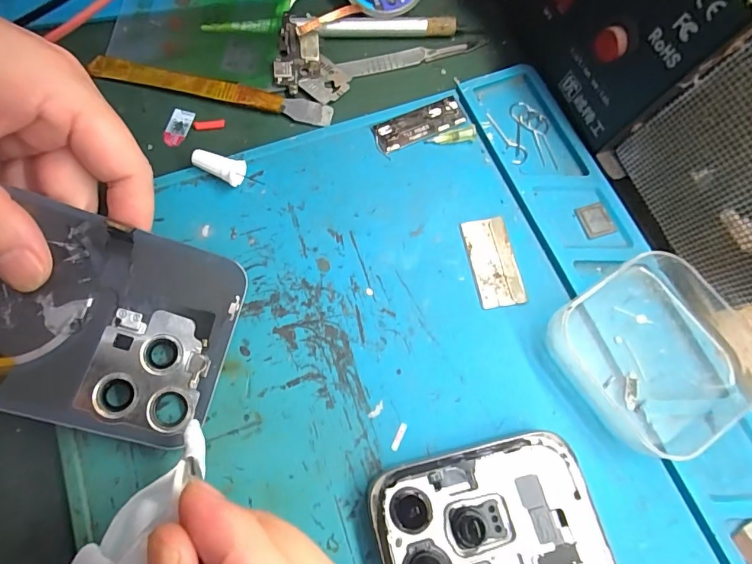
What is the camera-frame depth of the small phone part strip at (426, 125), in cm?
20.9
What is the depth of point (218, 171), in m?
0.191
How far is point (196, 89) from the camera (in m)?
0.212
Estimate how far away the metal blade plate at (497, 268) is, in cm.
18.9
